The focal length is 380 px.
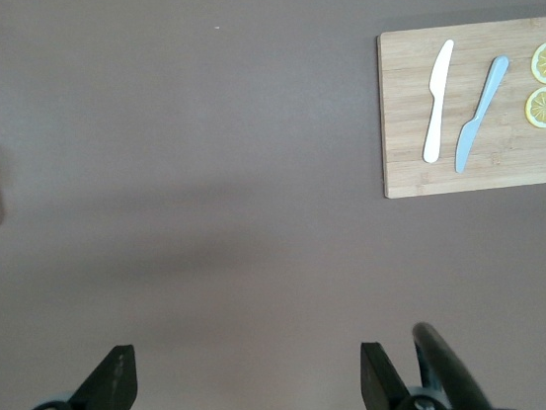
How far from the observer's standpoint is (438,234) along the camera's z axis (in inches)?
23.69

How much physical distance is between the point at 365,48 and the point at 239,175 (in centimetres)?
25.9

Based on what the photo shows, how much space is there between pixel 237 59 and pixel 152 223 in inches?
10.82

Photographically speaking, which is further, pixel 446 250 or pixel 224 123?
pixel 446 250

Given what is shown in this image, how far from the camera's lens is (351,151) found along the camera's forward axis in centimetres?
57.6

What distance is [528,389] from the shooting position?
0.655 m

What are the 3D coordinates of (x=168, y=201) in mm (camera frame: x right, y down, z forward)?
(-159, -6, 581)

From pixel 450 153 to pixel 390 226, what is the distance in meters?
0.141

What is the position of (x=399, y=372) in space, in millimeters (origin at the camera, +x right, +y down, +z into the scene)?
(215, 286, 642)

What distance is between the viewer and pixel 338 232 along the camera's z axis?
59.7 cm

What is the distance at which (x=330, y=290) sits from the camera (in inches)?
24.14

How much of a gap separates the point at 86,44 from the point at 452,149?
0.553 m

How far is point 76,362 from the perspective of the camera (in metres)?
0.623

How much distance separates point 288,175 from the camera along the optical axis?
0.579 m

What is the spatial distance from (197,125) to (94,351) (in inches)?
15.93

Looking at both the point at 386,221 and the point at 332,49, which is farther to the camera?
the point at 386,221

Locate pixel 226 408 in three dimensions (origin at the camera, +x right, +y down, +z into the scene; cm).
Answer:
(-7.9, 34.8, 64.5)

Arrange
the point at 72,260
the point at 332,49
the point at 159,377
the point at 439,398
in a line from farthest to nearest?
the point at 159,377
the point at 72,260
the point at 332,49
the point at 439,398

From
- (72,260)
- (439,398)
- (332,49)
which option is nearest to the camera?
(439,398)

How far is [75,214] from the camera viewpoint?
1.907 ft

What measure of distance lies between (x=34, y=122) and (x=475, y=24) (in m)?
0.650

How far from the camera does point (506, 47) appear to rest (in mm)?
546
